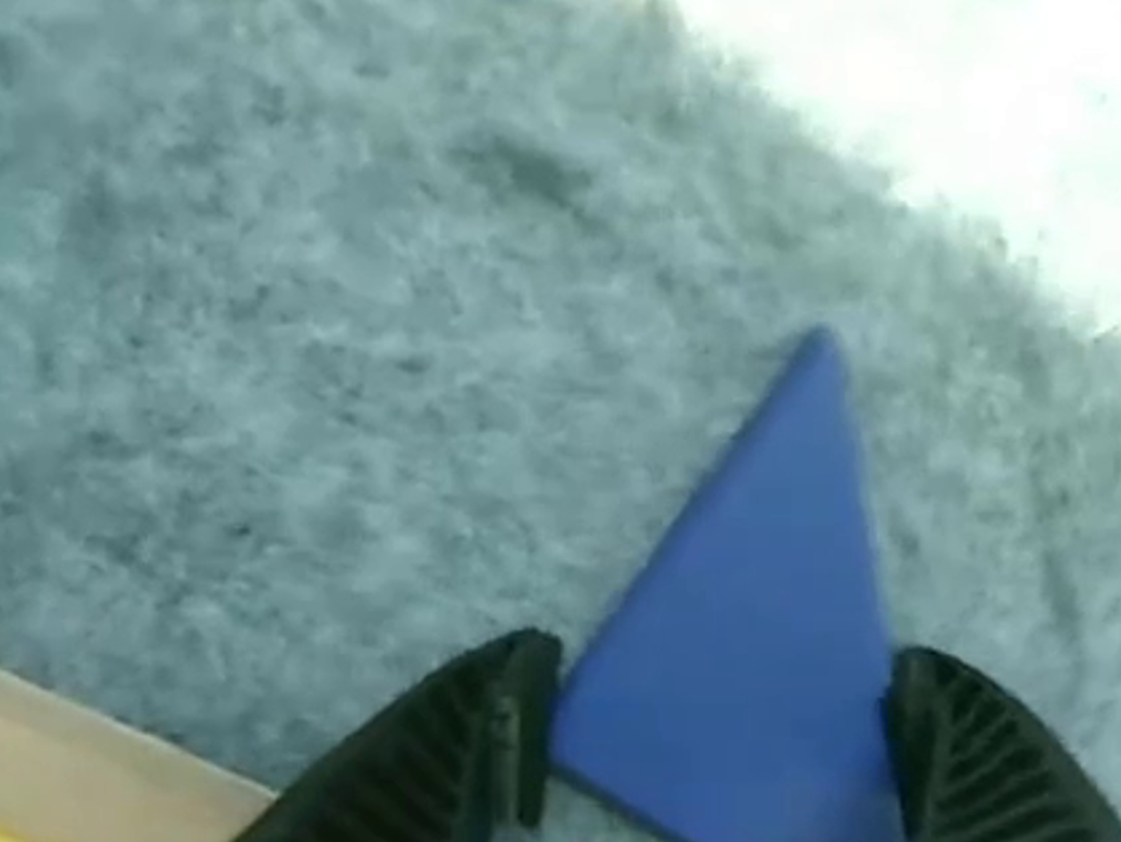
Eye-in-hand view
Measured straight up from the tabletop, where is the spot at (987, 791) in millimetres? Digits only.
19

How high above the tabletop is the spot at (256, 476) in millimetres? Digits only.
0

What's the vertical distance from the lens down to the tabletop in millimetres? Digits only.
110

